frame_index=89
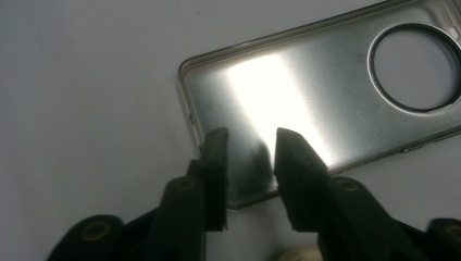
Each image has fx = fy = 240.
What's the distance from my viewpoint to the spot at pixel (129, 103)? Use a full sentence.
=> The distance from the camera to the spot at pixel (129, 103) is 12.5 cm.
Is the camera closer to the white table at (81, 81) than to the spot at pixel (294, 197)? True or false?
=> false
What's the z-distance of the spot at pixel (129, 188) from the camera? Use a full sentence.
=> In camera coordinates, the spot at pixel (129, 188) has a depth of 11.8 cm.
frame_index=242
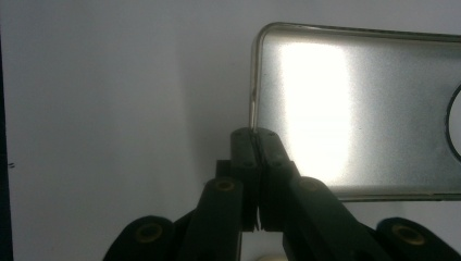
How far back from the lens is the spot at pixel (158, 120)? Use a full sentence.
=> The depth of the spot at pixel (158, 120) is 15.7 cm.
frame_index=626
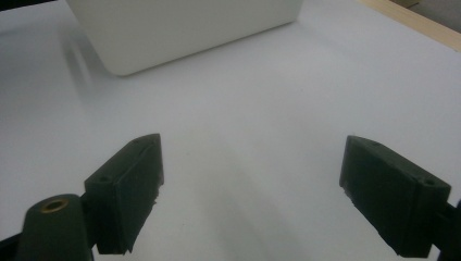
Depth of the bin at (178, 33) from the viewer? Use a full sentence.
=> The bin at (178, 33) sits 25.0 cm from the camera.
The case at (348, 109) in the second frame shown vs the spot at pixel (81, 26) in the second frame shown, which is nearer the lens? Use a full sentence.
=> Between the case at (348, 109) in the second frame shown and the spot at pixel (81, 26) in the second frame shown, the one that comes first in depth is the case at (348, 109) in the second frame shown.
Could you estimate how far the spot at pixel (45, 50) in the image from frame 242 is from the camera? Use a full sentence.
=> Judging by eye, the spot at pixel (45, 50) in the image from frame 242 is 14.7 cm from the camera.
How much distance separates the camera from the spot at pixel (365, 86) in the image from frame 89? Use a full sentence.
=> Judging by eye, the spot at pixel (365, 86) in the image from frame 89 is 13.2 cm from the camera.
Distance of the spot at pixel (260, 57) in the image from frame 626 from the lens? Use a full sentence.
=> In camera coordinates, the spot at pixel (260, 57) in the image from frame 626 has a depth of 28.3 cm.
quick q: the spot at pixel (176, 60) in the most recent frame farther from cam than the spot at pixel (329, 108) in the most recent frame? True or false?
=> true
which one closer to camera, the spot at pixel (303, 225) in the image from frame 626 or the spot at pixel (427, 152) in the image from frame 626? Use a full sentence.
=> Of the spot at pixel (303, 225) in the image from frame 626 and the spot at pixel (427, 152) in the image from frame 626, the lower depth value goes to the spot at pixel (303, 225) in the image from frame 626.
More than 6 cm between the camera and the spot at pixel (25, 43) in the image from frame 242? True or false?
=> true
